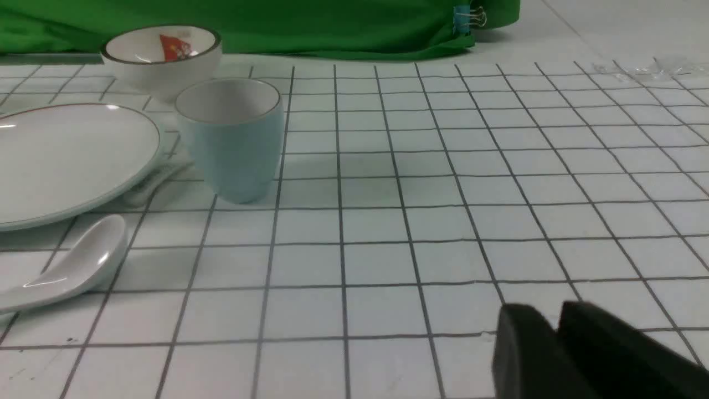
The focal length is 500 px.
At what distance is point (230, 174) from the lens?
354 millimetres

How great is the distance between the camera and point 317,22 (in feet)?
1.926

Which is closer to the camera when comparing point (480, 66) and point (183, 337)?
point (183, 337)

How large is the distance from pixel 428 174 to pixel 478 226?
0.072 metres

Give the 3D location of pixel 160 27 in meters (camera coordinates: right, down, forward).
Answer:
(-0.215, -0.190, 0.530)

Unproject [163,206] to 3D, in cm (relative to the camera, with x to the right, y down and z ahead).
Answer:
(-15.0, -0.1, 37.4)

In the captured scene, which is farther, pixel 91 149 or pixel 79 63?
pixel 79 63

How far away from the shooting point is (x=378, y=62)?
0.591 metres

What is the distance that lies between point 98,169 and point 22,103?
7.14 inches

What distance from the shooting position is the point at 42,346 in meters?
0.277

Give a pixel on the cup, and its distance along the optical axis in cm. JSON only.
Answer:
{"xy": [232, 138], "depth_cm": 33.2}

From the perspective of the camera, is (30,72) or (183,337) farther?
(30,72)

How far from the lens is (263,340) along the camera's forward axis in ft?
0.920

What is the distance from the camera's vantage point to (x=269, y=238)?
34.7cm

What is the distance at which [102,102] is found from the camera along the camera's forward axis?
1.520 ft

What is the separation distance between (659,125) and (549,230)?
212 millimetres

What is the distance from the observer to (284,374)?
0.865 ft

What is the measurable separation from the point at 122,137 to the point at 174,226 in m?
0.124
